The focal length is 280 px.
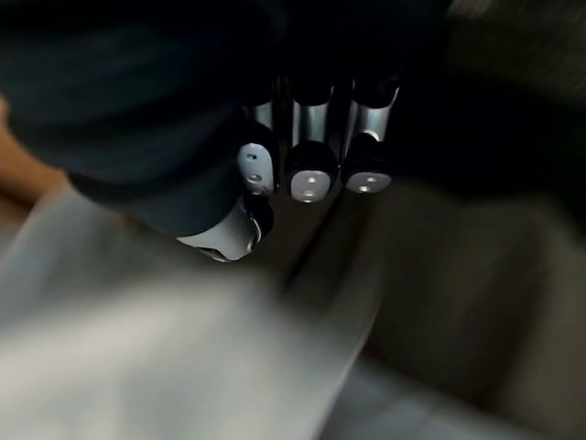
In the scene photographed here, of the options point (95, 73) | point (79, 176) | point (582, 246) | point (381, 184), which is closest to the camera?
point (95, 73)

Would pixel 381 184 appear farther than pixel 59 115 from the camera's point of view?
Yes

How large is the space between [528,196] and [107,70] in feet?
0.84

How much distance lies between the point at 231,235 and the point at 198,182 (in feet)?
0.15

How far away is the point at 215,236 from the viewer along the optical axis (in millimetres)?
109

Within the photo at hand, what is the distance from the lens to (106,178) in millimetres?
65

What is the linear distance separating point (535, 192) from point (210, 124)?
238 mm

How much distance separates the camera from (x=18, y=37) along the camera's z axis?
2.03 inches

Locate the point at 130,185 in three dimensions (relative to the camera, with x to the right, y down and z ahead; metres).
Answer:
(-0.038, -0.011, 0.067)

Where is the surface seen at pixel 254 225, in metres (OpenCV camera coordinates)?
(-0.014, -0.003, 0.119)

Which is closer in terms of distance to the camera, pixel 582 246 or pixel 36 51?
pixel 36 51

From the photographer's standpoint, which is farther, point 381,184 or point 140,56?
point 381,184

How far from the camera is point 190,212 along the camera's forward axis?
0.08 meters

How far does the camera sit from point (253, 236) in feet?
0.40

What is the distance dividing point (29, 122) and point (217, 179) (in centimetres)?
4.2

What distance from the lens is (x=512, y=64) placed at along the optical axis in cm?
17.8

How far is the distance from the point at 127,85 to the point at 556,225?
25.7 centimetres

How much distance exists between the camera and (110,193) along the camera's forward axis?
70 mm

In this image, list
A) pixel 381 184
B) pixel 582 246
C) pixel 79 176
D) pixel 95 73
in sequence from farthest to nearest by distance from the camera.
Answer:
pixel 582 246 > pixel 381 184 > pixel 79 176 > pixel 95 73

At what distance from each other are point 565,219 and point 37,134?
10.98 inches

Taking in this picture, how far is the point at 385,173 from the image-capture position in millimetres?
87

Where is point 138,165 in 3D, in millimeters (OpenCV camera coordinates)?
(-32, -14, 61)

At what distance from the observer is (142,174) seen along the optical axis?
0.06 meters
